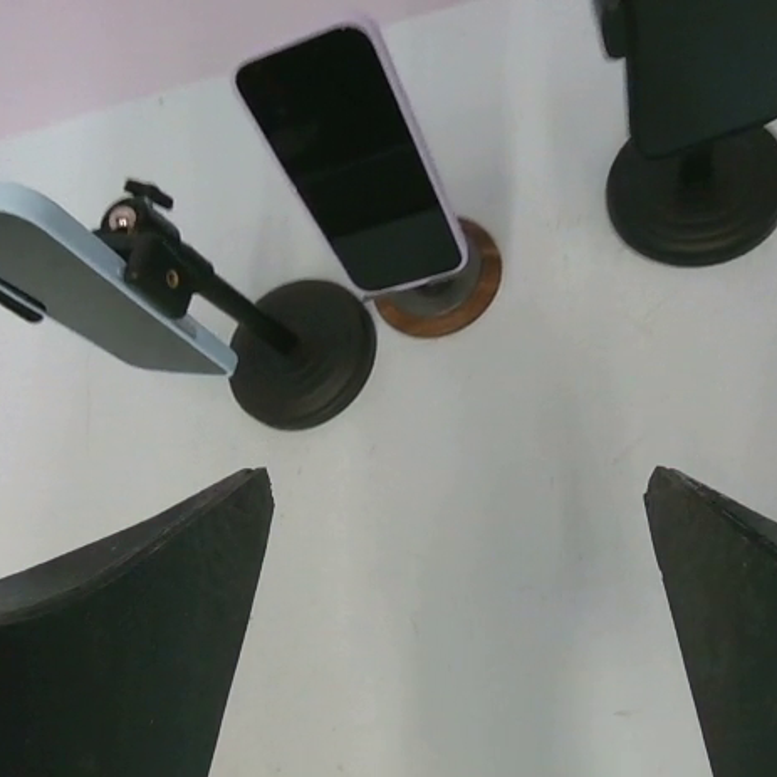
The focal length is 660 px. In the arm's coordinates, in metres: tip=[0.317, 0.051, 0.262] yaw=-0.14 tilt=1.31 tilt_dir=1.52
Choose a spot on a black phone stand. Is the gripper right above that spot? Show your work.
Black phone stand: pixel (304, 344)
Going straight down, the gripper lands at: (595, 604)
Gap right in the picture ≈ -0.180 m
Gap up in the picture ≈ 0.175 m
Picture right, in the arm's axes = (cos(yaw), sin(yaw)) = (cos(-0.14), sin(-0.14)) = (0.990, -0.140)
Picture up, in the arm's axes = (-sin(yaw), cos(yaw)) = (0.140, 0.990)
Move = gap right · picture right + gap up · picture up = -0.180 · (0.990, -0.140) + 0.175 · (0.140, 0.990) = (-0.154, 0.198) m
Goal = tip + move = (0.317, 0.051) + (-0.154, 0.198) = (0.163, 0.249) m
Length of the move = √((-0.154)² + 0.198²) = 0.251 m
Lined up (within 0.02 m)? 0.251 ≥ 0.02, so no
